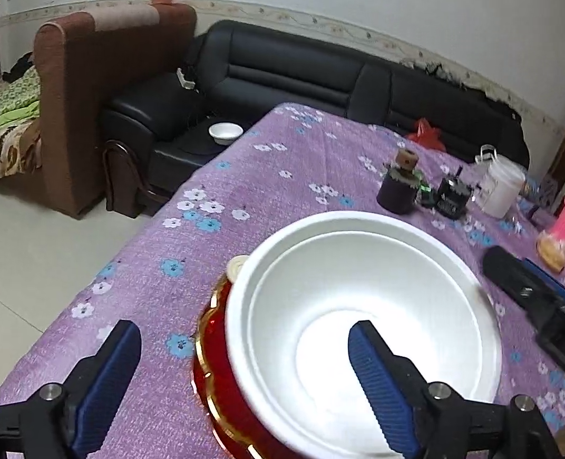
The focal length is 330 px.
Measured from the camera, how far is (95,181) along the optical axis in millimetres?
1305

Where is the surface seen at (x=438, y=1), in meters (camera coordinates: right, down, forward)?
(0.862, -1.188, 1.251)

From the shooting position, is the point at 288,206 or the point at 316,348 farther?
the point at 288,206

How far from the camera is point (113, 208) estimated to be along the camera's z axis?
1413mm

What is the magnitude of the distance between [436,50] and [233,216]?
5.504 feet

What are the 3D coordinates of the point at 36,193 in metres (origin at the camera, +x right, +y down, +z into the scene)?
(-1.240, -0.193, 1.293)

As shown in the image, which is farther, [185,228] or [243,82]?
[243,82]

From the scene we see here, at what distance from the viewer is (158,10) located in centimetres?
121.4

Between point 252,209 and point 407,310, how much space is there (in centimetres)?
24.1

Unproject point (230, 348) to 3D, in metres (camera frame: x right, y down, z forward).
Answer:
(-0.021, 0.051, 0.131)

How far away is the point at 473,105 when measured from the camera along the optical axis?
1349 millimetres

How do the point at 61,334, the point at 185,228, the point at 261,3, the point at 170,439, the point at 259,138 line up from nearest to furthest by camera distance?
the point at 170,439
the point at 61,334
the point at 185,228
the point at 259,138
the point at 261,3

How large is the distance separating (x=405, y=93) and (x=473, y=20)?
0.668m

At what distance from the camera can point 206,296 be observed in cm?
28.1

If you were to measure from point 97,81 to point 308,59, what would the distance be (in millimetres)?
949

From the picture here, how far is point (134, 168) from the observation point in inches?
49.08

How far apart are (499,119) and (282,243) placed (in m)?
1.723

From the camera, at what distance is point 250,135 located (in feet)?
1.829

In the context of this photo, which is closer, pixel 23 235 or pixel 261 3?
pixel 23 235

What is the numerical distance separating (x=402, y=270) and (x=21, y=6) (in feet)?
10.538

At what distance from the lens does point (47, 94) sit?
912mm

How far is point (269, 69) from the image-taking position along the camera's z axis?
4.717 ft

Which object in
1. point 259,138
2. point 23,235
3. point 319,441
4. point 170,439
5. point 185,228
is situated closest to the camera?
point 319,441
